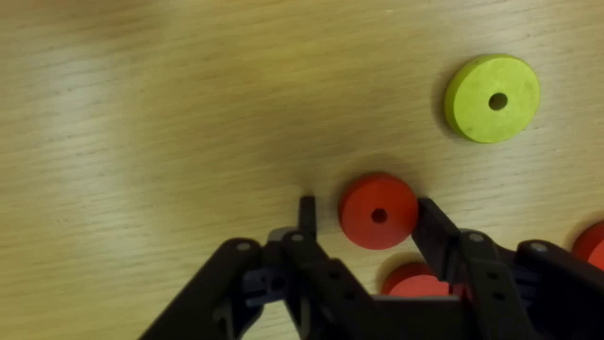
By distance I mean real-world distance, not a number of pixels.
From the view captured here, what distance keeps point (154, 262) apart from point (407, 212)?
12.8cm

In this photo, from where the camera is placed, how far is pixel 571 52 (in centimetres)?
14.6

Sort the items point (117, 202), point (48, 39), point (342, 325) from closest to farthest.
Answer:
1. point (342, 325)
2. point (48, 39)
3. point (117, 202)

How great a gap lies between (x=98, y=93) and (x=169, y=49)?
0.120ft

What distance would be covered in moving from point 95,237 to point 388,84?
0.157 meters

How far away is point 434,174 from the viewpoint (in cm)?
16.3

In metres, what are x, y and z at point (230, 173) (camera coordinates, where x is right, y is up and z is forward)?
(-0.034, -0.001, 0.161)

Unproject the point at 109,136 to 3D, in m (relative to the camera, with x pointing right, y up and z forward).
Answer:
(-0.087, 0.016, 0.154)

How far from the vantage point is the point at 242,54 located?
0.144 m

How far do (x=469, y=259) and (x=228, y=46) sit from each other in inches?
4.68

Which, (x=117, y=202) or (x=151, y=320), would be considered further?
(x=151, y=320)

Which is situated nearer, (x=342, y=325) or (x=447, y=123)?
(x=342, y=325)

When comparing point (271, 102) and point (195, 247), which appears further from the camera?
point (195, 247)

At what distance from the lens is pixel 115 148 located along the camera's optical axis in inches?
6.15

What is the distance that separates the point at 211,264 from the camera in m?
0.108

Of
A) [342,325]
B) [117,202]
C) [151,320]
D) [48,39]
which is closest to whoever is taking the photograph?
[342,325]

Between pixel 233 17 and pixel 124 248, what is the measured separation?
4.84 inches

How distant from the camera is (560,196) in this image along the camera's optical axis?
0.551 feet

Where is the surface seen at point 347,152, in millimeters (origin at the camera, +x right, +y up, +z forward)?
(20, 9, 159)

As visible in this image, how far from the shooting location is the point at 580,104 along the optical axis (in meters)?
0.153

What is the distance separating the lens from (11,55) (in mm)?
142

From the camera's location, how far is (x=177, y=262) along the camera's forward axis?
0.177 metres

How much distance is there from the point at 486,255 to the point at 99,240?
0.172 meters
